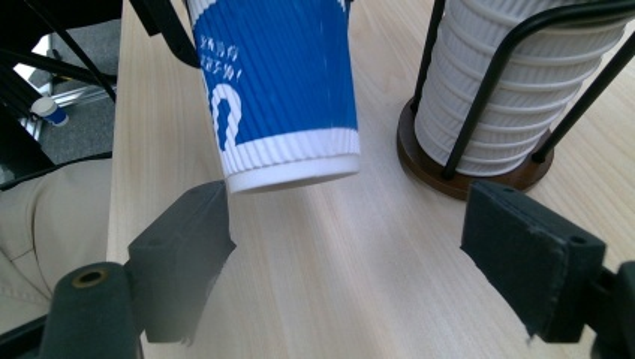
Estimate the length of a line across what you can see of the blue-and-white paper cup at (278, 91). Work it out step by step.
True size ≈ 5.5 cm
Opposite edges: (208, 96), (352, 87)
Apparent size = √((352 - 208)² + (96 - 87)²) = 144 px
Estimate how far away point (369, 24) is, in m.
0.33
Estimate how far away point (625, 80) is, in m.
0.26
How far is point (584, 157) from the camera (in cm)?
23.0
